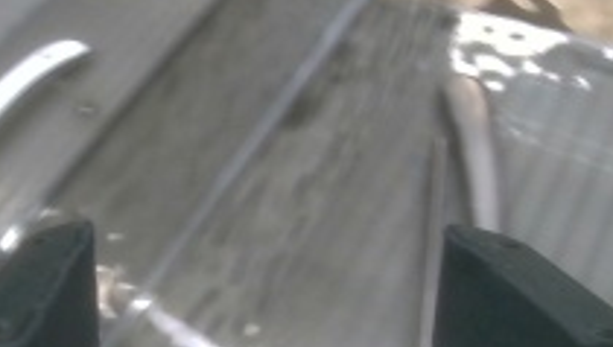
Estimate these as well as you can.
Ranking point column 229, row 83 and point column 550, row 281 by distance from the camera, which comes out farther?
Point column 229, row 83.
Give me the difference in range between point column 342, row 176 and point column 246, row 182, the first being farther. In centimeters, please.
7.6 cm.
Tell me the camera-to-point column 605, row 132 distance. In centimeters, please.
26.6 cm.
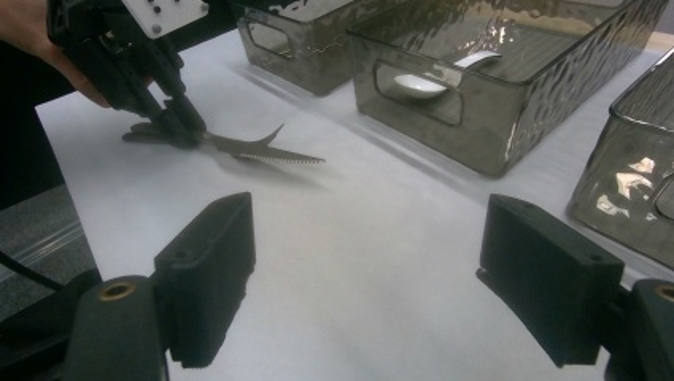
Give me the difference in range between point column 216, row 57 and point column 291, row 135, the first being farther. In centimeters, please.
14.4 cm.
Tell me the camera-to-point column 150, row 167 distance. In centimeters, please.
31.3 cm.
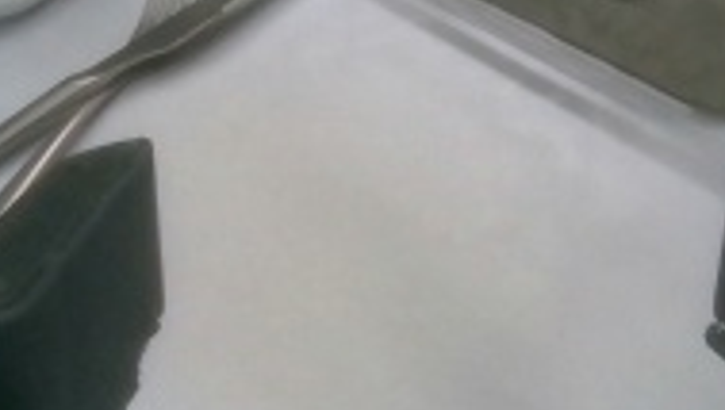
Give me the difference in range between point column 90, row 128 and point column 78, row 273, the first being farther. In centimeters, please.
21.9 cm.
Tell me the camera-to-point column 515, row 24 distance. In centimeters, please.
29.5 cm.
